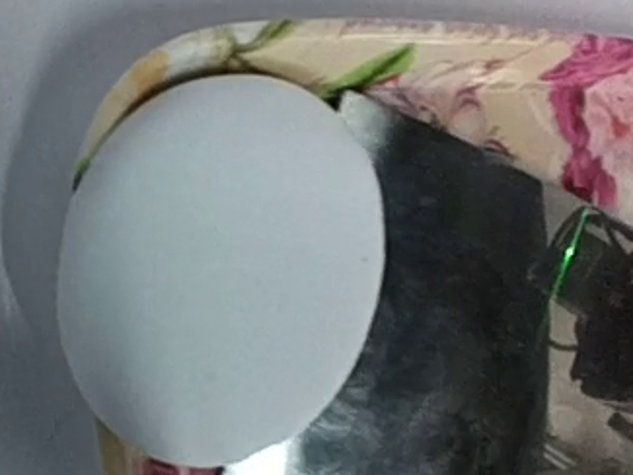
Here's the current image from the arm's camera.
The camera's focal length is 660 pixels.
From where the camera sits, does the spot at column 569, row 269 lie nearer than the spot at column 41, row 438? True or false? false
What distance separates the spot at column 345, row 183 from the camera? 3.8 in
From the camera's point of view, which is nearer: the spot at column 522, row 464 or the spot at column 55, row 345? the spot at column 55, row 345
Please report the distance between the lens and the spot at column 513, row 141. 5.1 in
What distance separates the spot at column 435, row 123 from the camera? 4.6 in
Tell me the distance between the spot at column 435, row 123 and the spot at column 41, row 438. 3.4 in
how far is it the spot at column 345, row 183 to the spot at column 522, row 464 3.0 in
